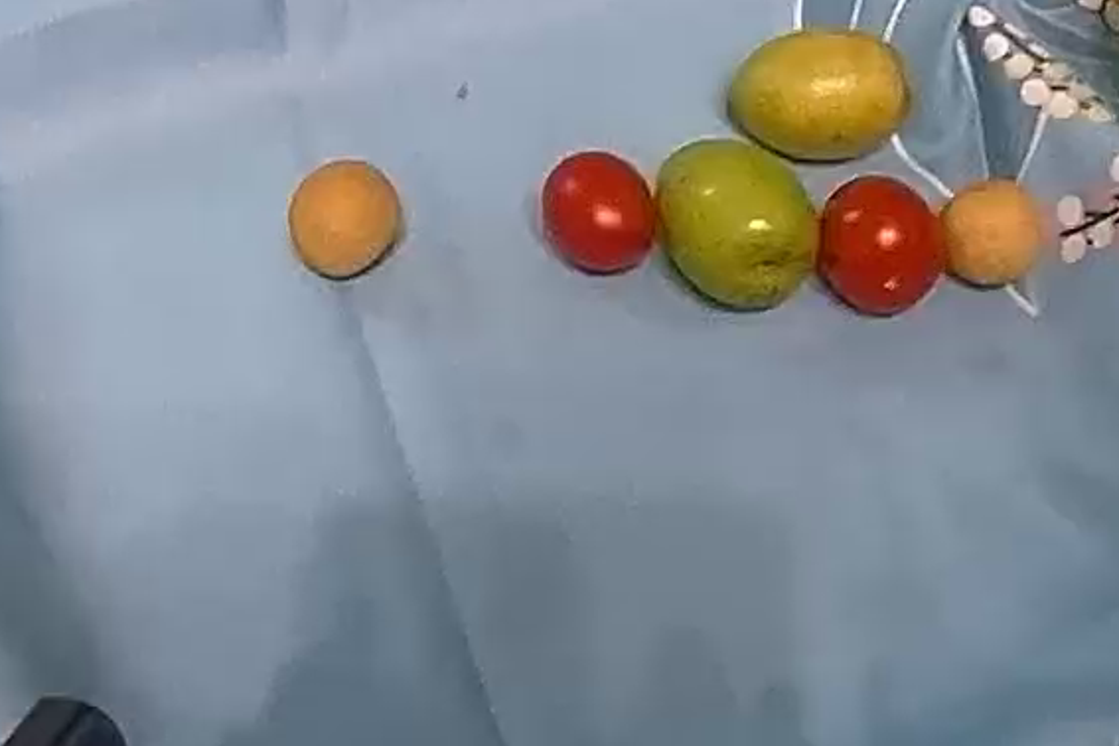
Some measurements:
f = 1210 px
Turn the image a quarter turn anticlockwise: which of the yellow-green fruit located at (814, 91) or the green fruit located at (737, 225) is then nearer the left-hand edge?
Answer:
The yellow-green fruit
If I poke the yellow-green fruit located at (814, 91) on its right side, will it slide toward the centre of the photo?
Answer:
Yes
